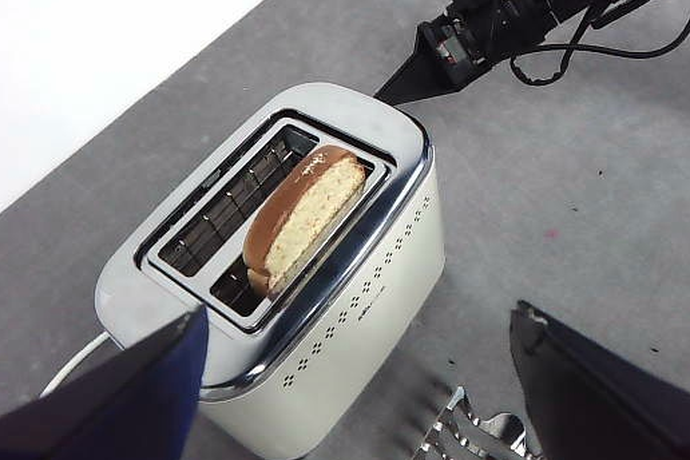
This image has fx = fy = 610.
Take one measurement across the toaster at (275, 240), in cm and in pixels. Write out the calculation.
Real size: about 21.6 cm
Opposite edges: (192, 173), (399, 339)
Size in pixels = sqrt((399 - 192)^2 + (339 - 173)^2) = 265 px
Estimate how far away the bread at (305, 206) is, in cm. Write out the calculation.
Real size: about 10.5 cm
Opposite edges: (249, 274), (349, 153)
Size in pixels = sqrt((349 - 249)^2 + (274 - 153)^2) = 157 px
Distance from the camera = focal length * real size / size in pixels = 610 * 10.5 / 157 = 40.8 cm
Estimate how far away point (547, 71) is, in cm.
71.5
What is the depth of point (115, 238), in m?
0.672
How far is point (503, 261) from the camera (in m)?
0.577
